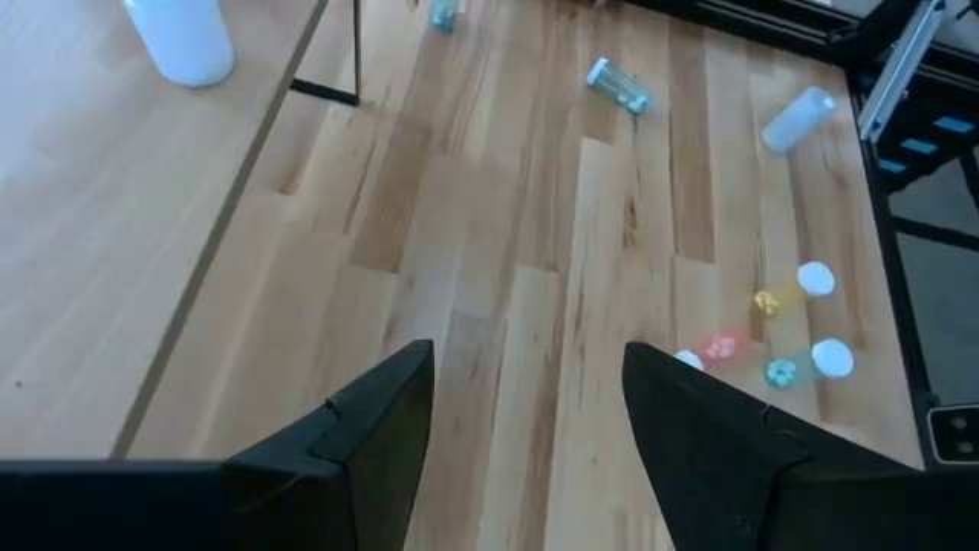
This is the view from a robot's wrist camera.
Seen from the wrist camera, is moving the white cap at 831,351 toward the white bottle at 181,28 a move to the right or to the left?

left

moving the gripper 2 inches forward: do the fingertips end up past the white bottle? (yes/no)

No.

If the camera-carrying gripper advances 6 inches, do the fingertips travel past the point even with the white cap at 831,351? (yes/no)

No.

